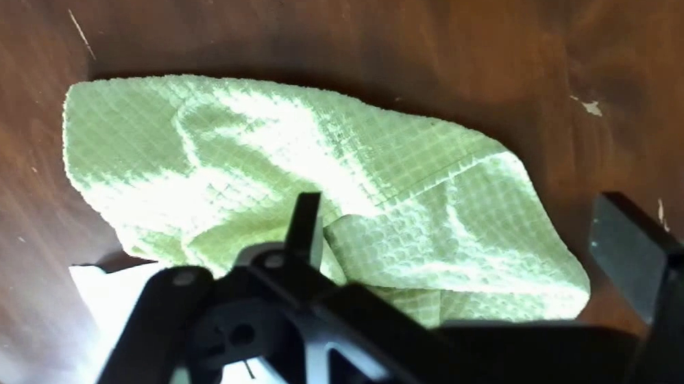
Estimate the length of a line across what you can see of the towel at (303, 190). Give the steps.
Actual size ≈ 36.4 cm
Edge pixels: (62, 135), (571, 253)
Size in pixels = √((571 - 62)² + (253 - 135)²) = 522 px
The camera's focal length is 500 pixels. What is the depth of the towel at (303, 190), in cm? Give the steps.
Distance from the camera = focal length · actual size / size in pixels = 500 · 36.4 / 522 = 34.9 cm
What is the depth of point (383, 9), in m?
0.306
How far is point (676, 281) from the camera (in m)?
0.099
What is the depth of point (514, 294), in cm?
37.8
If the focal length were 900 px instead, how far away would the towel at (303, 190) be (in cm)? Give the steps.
Distance from the camera = focal length · actual size / size in pixels = 900 · 36.4 / 522 = 62.8 cm
